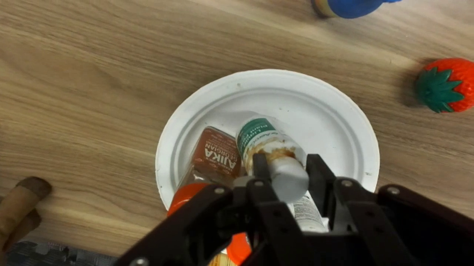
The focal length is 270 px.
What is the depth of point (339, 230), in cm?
11.2
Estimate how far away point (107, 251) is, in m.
0.352
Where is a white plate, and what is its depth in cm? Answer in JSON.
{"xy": [287, 95], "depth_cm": 24.0}
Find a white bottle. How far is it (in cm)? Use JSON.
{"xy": [260, 139], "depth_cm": 18.9}
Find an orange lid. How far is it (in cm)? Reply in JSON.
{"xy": [239, 250], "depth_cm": 26.3}
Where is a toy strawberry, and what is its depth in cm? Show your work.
Position in the image: (445, 81)
Opposite edges: (444, 58), (444, 112)
Apparent span = 112 − 58 = 54 px
Actual span ≈ 4.1 cm
Depth = focal length × actual span / apparent span = 270 × 4.1 / 54 = 20.5 cm
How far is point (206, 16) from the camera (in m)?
0.225
